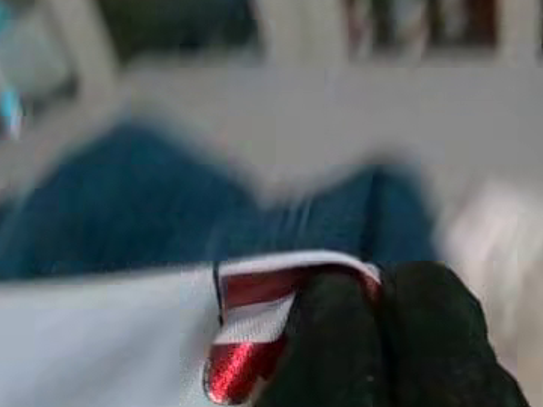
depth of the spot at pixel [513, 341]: 9.1 in
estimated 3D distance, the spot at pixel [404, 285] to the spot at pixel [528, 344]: 6.9 in
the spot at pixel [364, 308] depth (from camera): 3.0 in
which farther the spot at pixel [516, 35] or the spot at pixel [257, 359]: The spot at pixel [516, 35]
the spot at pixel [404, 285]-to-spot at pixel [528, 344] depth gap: 5.8 in
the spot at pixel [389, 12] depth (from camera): 39.3 in
